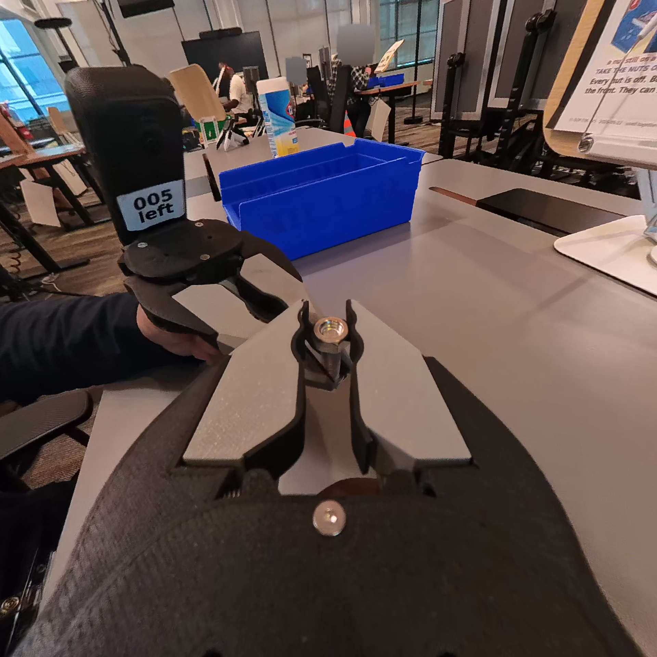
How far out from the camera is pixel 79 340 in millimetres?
260

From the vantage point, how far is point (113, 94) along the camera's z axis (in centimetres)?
12.3

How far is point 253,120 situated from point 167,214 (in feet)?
12.818

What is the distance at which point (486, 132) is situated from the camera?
240.1cm

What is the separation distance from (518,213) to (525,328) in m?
0.277

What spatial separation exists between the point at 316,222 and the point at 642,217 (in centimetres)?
44.2

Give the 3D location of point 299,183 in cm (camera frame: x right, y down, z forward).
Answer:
(-5.7, -28.7, 54.6)

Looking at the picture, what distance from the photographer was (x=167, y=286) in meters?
0.162

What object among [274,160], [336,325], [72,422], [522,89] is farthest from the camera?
[522,89]

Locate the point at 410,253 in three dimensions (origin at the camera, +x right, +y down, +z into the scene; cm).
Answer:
(11.8, -10.9, 39.7)

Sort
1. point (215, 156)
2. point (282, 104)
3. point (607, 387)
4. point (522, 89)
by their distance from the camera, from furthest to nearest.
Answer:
point (215, 156)
point (282, 104)
point (522, 89)
point (607, 387)

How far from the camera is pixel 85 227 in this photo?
3324mm

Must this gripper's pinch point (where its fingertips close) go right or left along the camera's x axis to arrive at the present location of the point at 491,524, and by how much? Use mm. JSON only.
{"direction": "right", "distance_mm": 31}

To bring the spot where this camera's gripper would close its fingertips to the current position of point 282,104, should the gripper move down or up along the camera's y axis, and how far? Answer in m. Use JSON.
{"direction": "up", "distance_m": 0.596}

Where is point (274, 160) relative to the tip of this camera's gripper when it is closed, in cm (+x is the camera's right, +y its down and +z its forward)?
(-9.9, -29.5, 35.7)

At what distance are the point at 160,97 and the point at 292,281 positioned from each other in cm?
10.9

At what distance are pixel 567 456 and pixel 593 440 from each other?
0.079 feet

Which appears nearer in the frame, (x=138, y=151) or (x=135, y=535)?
(x=135, y=535)

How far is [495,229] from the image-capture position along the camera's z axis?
1.355 feet

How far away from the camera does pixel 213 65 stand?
4.852m

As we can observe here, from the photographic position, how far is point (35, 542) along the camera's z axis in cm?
26.4

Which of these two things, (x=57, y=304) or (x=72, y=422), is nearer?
(x=57, y=304)

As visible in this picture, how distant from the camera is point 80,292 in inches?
83.31

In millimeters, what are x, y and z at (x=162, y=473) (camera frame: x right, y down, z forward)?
(-36, 32, 60)

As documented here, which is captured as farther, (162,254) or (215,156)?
(215,156)

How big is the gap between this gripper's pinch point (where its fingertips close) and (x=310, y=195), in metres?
0.268

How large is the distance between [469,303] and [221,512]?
1.024ft
